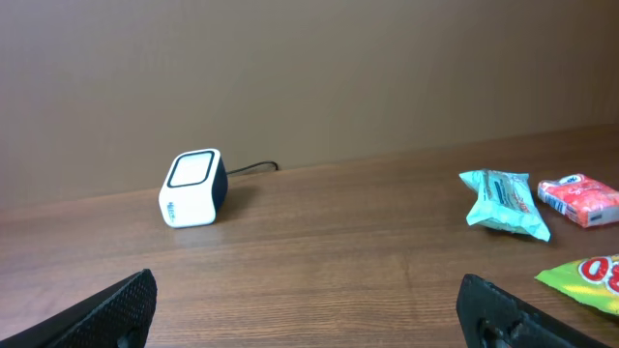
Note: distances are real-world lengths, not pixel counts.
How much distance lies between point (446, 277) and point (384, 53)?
389mm

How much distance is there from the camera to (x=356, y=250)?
386 millimetres

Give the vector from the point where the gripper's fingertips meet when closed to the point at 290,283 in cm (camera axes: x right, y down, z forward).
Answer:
(-1.8, 9.1, 26.2)

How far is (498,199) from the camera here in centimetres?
36.3

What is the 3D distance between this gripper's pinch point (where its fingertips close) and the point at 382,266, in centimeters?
28.3

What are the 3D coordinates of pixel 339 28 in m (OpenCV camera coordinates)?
(0.057, -0.246, 0.532)

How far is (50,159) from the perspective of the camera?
0.665 metres

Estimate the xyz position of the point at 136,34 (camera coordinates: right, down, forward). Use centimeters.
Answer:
(-30.0, -24.5, 54.9)

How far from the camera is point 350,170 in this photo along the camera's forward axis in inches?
23.22

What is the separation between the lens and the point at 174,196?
1.600 feet

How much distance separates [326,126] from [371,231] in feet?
0.860

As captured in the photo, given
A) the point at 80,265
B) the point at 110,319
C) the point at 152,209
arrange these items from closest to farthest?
the point at 110,319 < the point at 80,265 < the point at 152,209

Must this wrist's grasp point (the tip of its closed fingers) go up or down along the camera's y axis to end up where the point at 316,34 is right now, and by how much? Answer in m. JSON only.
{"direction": "up", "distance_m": 0.273}

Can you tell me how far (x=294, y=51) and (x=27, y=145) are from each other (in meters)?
0.595

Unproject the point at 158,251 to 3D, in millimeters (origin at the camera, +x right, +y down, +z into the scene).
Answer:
(-219, 117, 461)

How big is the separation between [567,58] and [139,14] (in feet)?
2.436

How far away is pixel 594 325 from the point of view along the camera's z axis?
25.3 centimetres

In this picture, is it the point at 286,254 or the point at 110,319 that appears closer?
the point at 110,319

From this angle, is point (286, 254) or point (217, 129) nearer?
point (286, 254)

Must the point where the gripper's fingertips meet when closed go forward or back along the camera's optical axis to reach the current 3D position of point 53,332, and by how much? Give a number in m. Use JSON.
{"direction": "back", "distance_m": 0.035}

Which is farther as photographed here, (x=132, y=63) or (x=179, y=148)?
(x=179, y=148)

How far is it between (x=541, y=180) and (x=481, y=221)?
178 millimetres

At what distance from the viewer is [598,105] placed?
56.9 centimetres

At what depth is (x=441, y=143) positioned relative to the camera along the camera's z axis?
0.614 meters

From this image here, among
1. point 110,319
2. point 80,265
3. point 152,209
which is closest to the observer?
point 110,319

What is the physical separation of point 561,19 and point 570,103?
152mm

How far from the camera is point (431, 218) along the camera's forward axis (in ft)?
1.365
